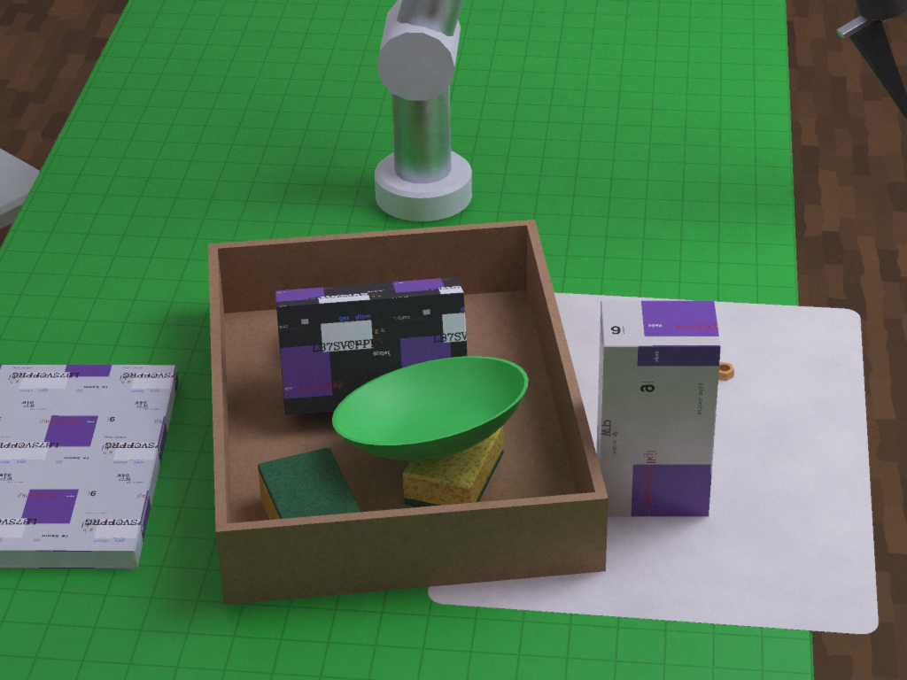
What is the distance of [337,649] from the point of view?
1577 mm

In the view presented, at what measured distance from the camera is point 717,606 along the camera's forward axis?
1607 mm

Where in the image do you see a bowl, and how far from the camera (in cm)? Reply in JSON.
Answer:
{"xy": [431, 407], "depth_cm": 175.0}

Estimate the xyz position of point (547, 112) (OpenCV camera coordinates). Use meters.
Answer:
(0.101, -0.244, 2.233)

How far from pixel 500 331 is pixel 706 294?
0.664 ft

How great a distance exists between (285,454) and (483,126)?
0.580 meters

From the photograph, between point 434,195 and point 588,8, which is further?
point 588,8

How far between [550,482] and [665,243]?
15.12 inches

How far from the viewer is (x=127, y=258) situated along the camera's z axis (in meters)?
2.016

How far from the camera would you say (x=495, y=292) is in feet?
6.405

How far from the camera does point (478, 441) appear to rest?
1.649m

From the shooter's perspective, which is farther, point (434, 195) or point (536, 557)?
point (434, 195)

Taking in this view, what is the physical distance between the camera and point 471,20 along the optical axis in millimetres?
2407

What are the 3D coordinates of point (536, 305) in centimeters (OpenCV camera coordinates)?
(7.5, -3.1, 189.0)

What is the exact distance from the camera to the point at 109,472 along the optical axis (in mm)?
1723

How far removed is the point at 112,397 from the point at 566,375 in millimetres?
398

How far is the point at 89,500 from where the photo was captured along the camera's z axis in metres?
1.694

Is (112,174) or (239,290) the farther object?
(112,174)
